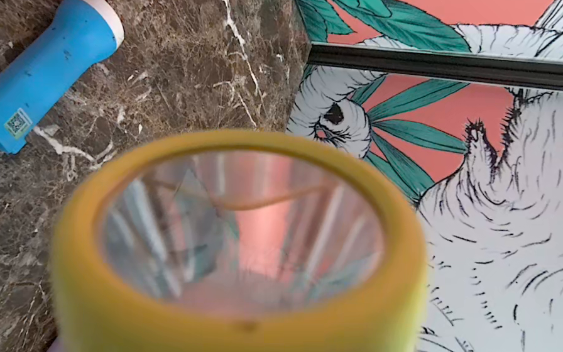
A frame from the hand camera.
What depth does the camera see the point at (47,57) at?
10.3 in.

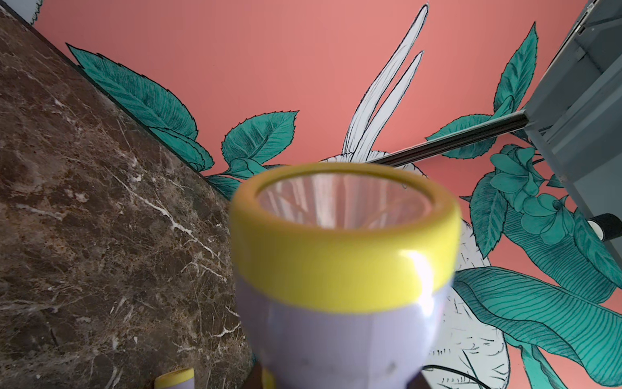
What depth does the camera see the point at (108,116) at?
17.0 in.

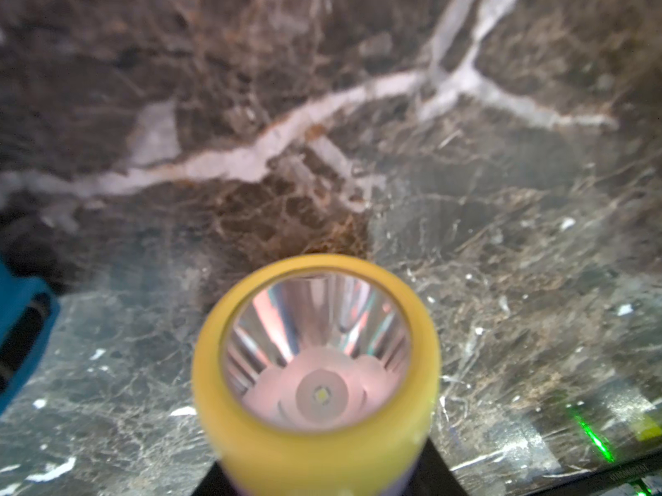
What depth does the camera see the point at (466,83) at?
2.2 in.

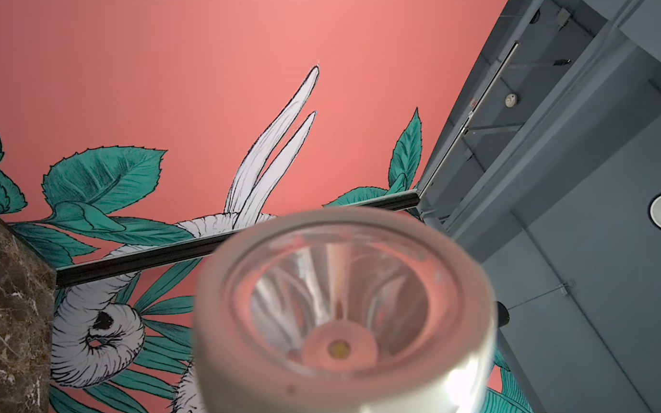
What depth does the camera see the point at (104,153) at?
22.2 in.

